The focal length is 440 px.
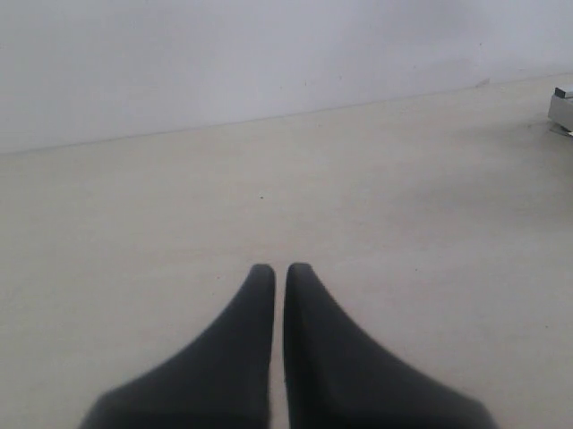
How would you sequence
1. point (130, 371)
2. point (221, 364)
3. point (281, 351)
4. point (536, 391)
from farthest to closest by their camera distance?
1. point (130, 371)
2. point (536, 391)
3. point (281, 351)
4. point (221, 364)

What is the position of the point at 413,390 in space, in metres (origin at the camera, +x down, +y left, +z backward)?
(0.026, -0.017, -0.058)

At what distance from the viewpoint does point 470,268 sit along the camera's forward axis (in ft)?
1.200

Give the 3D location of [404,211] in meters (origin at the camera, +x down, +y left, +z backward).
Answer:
(0.016, -0.119, -0.441)

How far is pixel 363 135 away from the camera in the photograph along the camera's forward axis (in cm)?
59.2

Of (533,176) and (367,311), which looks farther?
(533,176)

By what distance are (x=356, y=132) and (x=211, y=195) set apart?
8.78 inches

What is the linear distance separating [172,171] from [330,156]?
204mm

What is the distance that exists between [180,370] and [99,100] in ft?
2.108

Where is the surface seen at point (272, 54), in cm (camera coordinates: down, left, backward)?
(-19.9, 1.7, -62.4)

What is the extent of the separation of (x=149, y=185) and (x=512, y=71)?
56.1cm

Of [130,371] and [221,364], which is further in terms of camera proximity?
[130,371]

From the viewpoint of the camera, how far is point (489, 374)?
0.287 m

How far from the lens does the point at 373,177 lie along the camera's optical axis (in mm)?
501

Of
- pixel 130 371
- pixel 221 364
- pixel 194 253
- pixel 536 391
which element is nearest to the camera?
pixel 221 364

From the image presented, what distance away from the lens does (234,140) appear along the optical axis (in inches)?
24.59

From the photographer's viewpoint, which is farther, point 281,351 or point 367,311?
point 367,311

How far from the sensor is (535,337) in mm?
306

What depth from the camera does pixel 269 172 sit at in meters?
0.536

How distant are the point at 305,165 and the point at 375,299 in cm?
23.0

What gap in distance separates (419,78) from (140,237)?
1.537 feet

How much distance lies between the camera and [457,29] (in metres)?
0.636

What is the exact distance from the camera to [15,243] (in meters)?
0.470
